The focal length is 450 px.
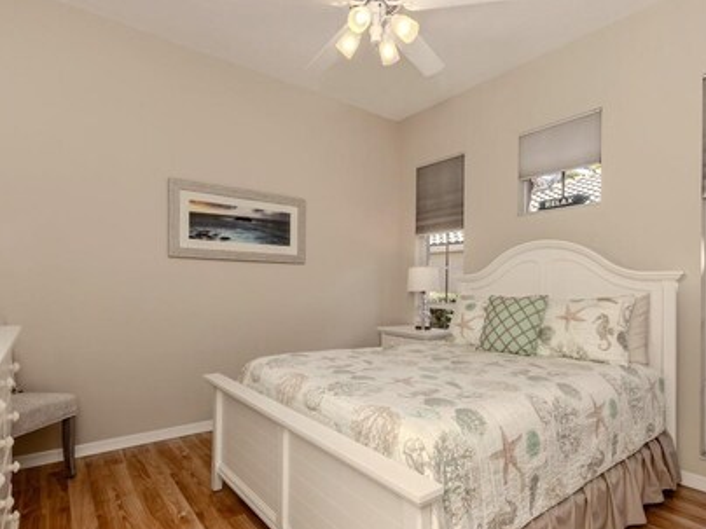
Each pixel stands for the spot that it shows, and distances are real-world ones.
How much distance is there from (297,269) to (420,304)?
133cm

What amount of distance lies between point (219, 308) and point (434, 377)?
6.90ft

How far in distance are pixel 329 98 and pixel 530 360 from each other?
9.78 ft

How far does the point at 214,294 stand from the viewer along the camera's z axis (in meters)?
3.49

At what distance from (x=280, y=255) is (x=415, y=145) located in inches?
72.3

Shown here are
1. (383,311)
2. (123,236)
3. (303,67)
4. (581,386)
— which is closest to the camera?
(581,386)

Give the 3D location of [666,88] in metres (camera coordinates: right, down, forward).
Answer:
(1.89, -1.03, 2.89)

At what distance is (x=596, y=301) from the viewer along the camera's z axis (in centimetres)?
263

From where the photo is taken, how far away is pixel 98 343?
2.97 m

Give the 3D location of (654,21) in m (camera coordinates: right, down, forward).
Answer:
(1.84, -1.45, 2.97)

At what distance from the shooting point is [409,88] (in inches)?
163

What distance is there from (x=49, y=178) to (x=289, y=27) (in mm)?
1846

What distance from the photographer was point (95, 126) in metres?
3.09

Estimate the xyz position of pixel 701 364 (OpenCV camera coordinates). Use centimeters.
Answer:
(203, 60, 258)

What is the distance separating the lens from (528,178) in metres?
3.61

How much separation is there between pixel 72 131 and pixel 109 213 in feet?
1.77

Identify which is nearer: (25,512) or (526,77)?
(25,512)

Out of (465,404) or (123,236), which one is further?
(123,236)

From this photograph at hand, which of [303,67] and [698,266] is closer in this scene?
[698,266]

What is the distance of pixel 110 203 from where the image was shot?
309 cm

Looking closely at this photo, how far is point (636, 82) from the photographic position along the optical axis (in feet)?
9.92

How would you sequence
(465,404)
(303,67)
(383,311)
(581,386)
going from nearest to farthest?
1. (465,404)
2. (581,386)
3. (303,67)
4. (383,311)

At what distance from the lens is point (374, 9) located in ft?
7.36
